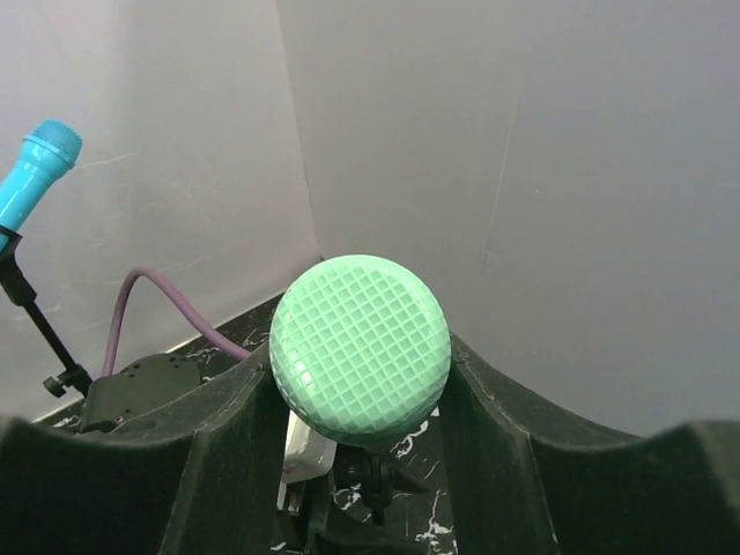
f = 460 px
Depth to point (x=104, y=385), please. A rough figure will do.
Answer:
27 centimeters
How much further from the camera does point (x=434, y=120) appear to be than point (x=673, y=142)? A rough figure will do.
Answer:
19 centimeters
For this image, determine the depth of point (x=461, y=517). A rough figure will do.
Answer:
11 centimeters
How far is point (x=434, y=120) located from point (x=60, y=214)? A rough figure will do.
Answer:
52 centimeters
